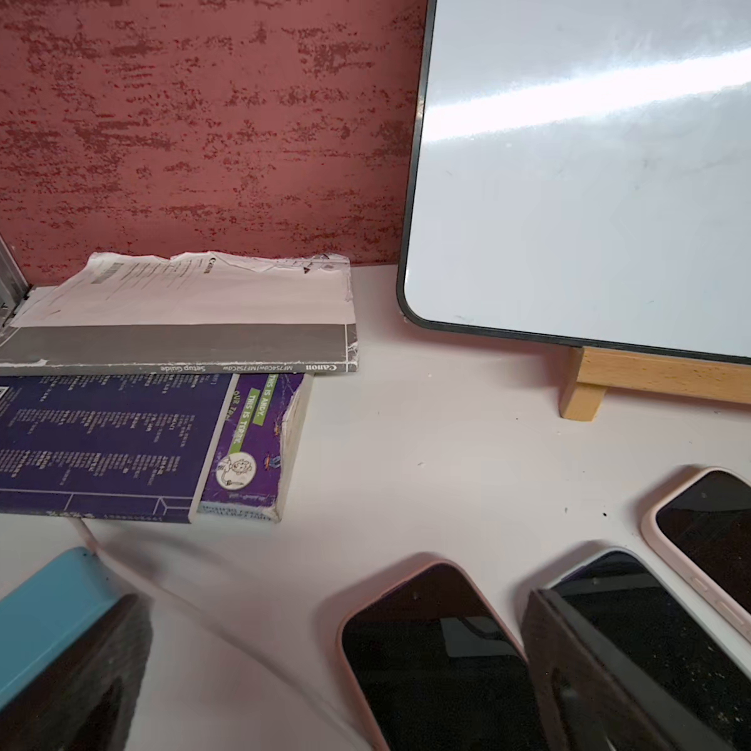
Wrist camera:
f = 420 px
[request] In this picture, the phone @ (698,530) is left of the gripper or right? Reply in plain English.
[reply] The phone @ (698,530)? right.
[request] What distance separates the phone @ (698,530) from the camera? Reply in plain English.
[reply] It's about 9.0 inches away.
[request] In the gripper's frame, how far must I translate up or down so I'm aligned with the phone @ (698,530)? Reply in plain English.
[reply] It's 3.4 inches down.
